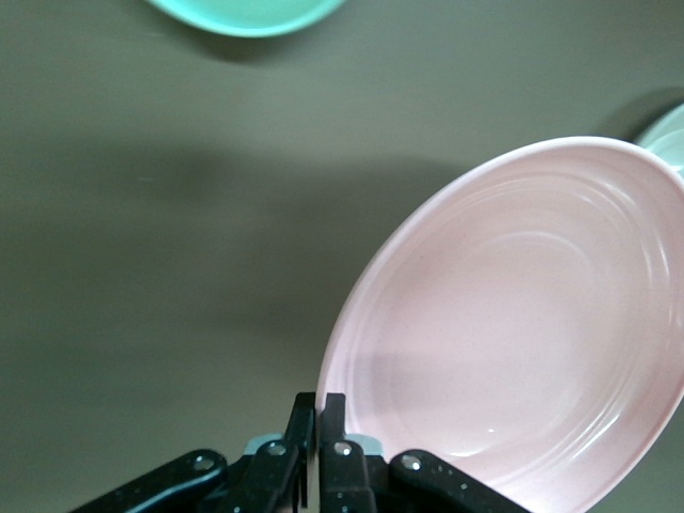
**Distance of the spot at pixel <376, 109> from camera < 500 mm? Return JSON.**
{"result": true}

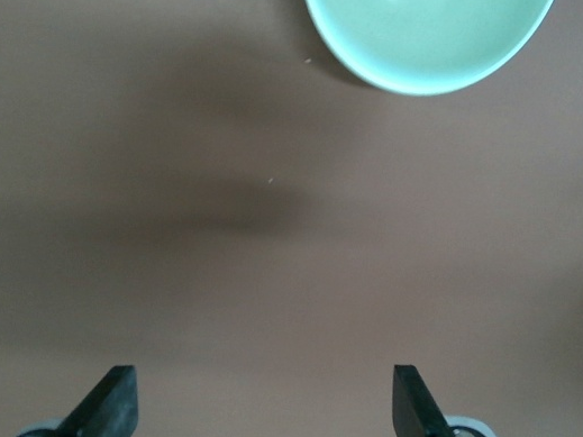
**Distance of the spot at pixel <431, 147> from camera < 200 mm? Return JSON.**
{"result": false}

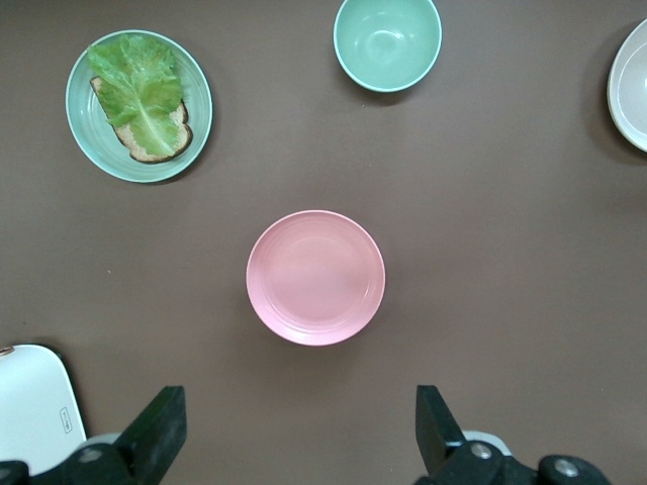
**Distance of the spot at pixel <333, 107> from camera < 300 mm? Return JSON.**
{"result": false}

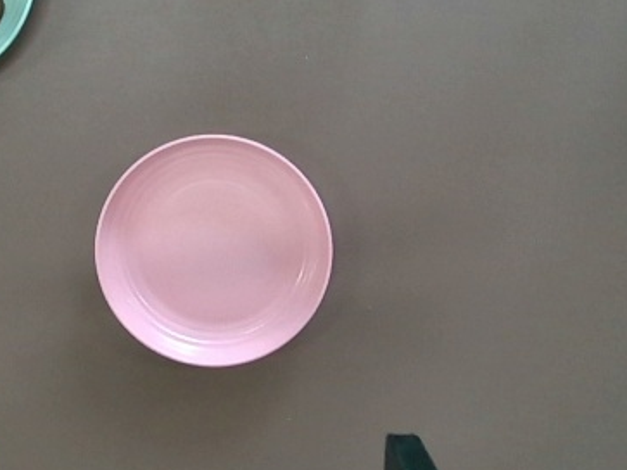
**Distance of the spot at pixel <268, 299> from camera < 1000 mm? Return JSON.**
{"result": true}

